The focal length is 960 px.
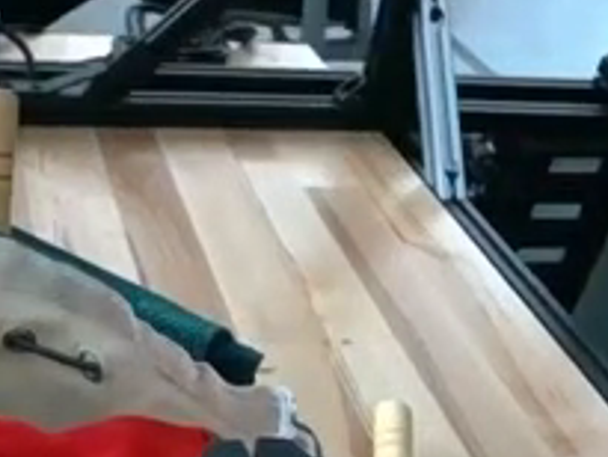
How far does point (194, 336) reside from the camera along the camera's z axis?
0.866ft

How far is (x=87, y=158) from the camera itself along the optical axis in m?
0.659

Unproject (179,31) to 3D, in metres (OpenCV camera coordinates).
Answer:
(-0.091, -0.139, 0.698)

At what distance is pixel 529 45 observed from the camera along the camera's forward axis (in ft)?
10.412

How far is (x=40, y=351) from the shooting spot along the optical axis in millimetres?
261

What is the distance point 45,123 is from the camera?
69.1 centimetres

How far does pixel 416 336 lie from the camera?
545 mm

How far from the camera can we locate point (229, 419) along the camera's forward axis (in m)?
0.255

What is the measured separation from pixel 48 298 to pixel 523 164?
63.0cm

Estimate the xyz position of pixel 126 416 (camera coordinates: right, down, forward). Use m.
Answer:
(-0.045, 0.048, 0.237)

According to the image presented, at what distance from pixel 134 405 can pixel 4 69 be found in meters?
0.498

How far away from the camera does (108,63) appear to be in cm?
69.8

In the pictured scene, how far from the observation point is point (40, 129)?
0.687 m

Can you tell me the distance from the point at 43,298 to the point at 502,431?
0.292m

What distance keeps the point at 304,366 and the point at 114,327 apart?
246 mm

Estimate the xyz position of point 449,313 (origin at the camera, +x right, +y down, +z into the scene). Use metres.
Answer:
(0.082, 0.050, 0.573)
